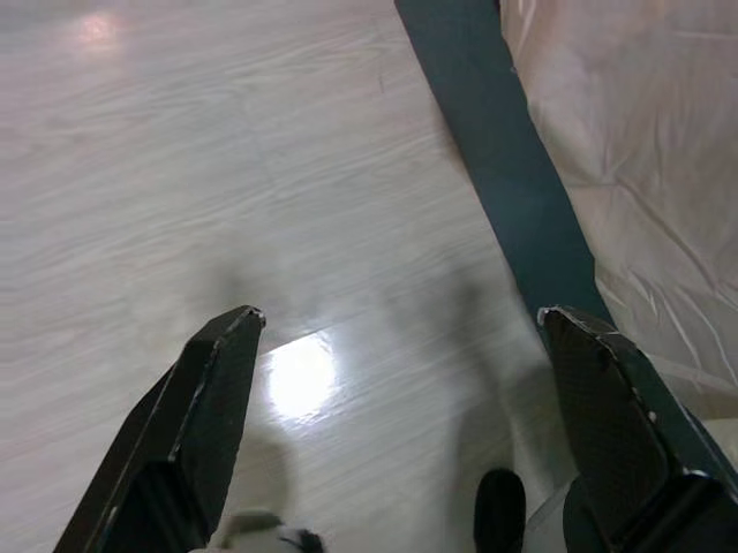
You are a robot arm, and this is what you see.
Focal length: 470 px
1. What's the camera's distance to point column 607, row 407 (meters)? Return JSON.
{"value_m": 0.078}
2. How far from the camera would you say point column 612, row 528 is (meters)? Return JSON.
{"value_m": 0.073}
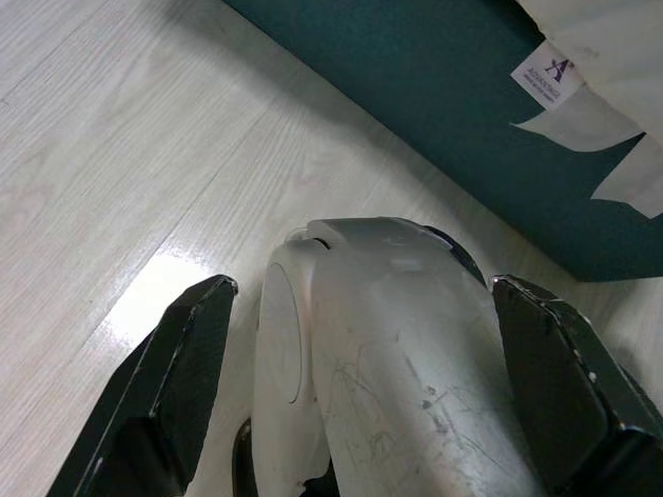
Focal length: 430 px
3. What's the camera's distance to point column 610, row 169 (meters)? Return JSON.
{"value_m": 0.375}
4. How far from the camera would you say point column 267, row 128 is (meters)? Return JSON.
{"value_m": 0.504}
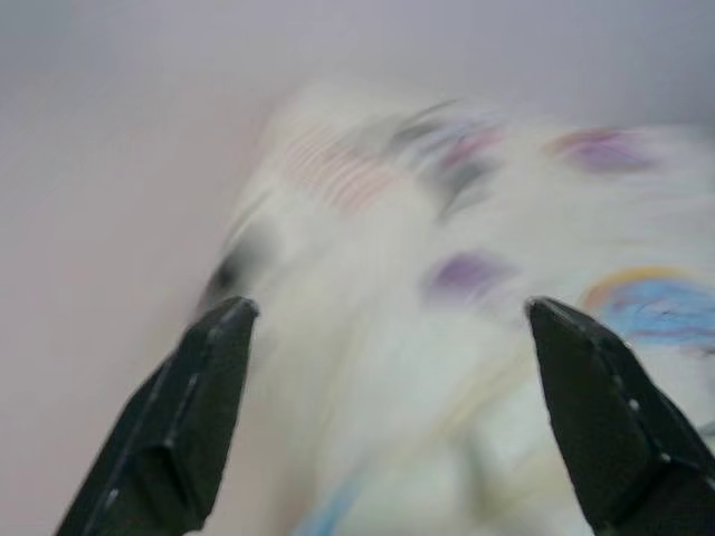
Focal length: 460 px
5. What's the camera's distance to point column 201, row 83 (meters)? Return JSON.
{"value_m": 0.891}
6. How far from the camera would you say point column 508, row 84 is (meters)? Return JSON.
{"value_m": 0.847}
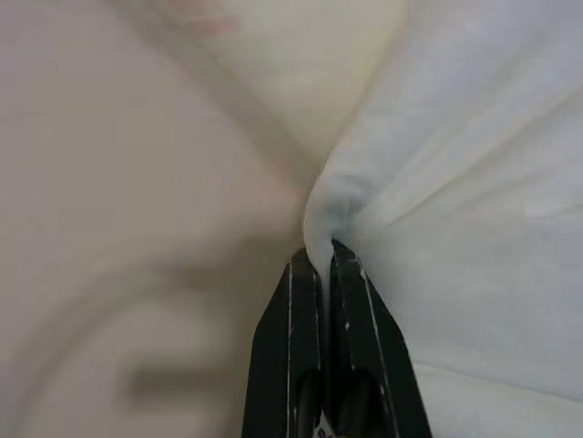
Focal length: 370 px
7. What's the camera's distance to point column 410, row 200 (meters)? Return JSON.
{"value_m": 0.097}
8. How far from the camera would you say point column 439, row 207 is (meters)? Return JSON.
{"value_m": 0.099}
